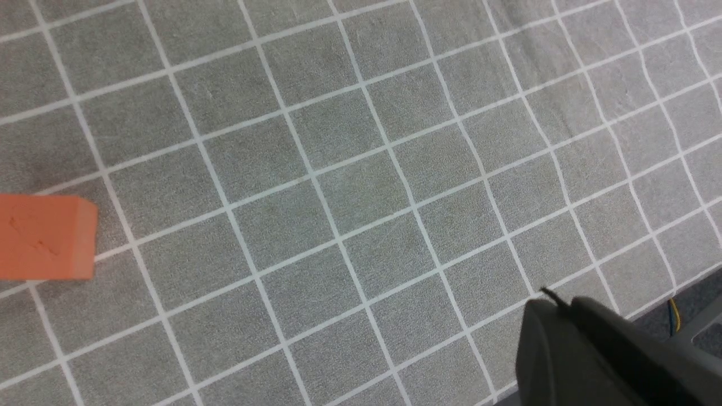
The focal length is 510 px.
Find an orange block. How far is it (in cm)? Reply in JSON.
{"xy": [42, 237], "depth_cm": 21.3}
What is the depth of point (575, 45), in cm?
34.5
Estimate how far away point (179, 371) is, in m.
0.253
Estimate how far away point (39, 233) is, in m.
0.213
